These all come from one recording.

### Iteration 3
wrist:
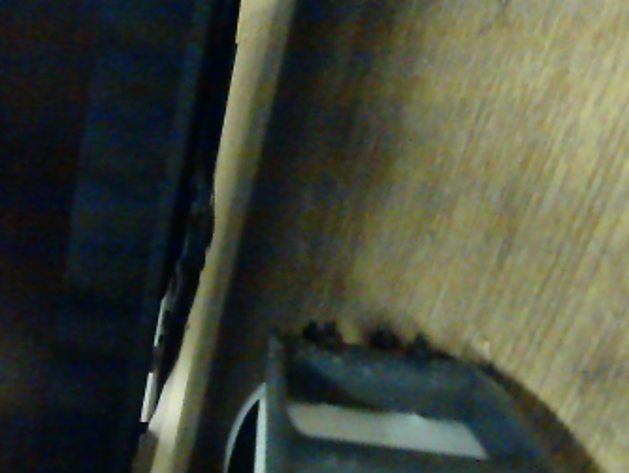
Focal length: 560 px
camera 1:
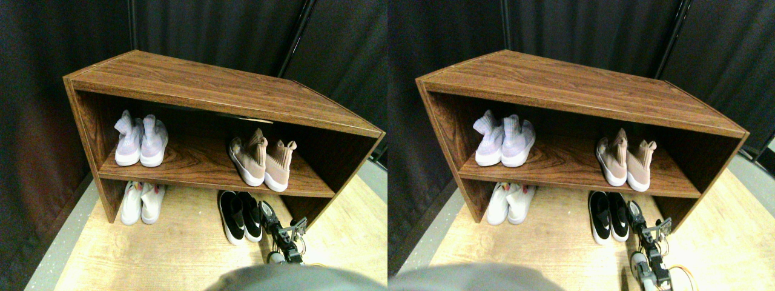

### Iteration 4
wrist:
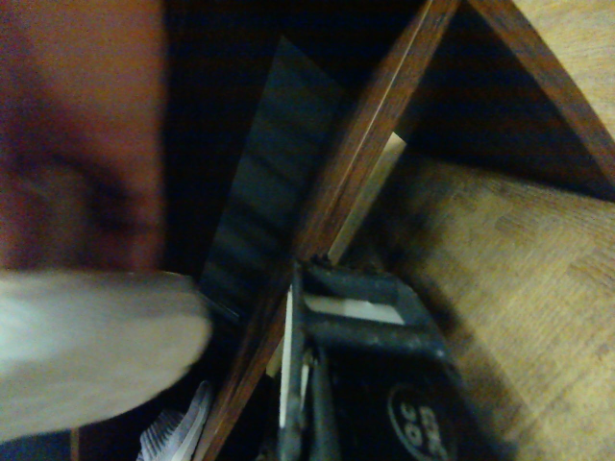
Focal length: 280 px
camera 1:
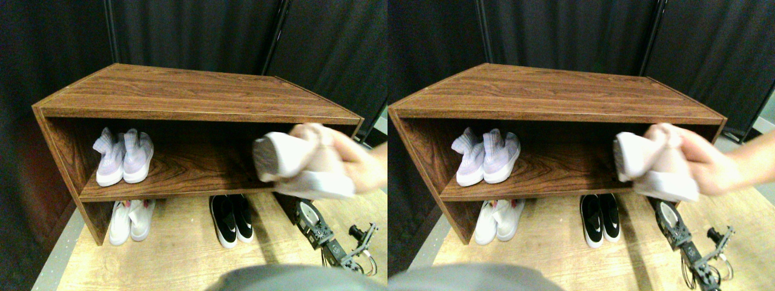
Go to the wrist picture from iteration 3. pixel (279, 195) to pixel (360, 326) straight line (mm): 99
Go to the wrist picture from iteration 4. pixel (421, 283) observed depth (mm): 223
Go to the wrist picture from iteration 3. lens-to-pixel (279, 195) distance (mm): 221
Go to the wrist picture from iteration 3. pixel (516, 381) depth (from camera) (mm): 81
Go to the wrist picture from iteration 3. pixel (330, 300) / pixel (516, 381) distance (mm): 76
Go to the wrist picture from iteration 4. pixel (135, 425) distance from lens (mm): 329
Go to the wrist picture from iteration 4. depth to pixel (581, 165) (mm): 118
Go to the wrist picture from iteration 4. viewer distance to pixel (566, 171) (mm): 132
